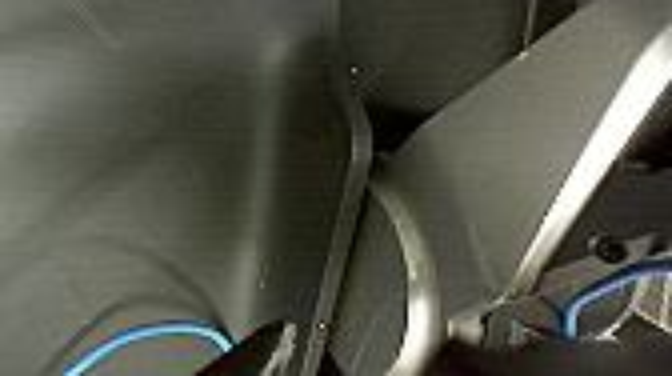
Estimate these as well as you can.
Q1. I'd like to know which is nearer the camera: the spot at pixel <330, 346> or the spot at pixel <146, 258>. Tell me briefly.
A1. I'd say the spot at pixel <146, 258>.

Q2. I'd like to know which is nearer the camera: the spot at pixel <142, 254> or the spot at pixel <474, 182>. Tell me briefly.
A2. I'd say the spot at pixel <474, 182>.

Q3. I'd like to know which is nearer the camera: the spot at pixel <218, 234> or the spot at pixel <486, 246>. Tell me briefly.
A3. I'd say the spot at pixel <486, 246>.

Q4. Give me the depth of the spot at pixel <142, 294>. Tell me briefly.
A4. About 17.5 centimetres.

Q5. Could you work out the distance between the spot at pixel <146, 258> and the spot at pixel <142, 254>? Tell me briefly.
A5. That's roughly 0.3 centimetres.

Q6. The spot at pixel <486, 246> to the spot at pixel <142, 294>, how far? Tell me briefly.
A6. Just about 15.8 centimetres.

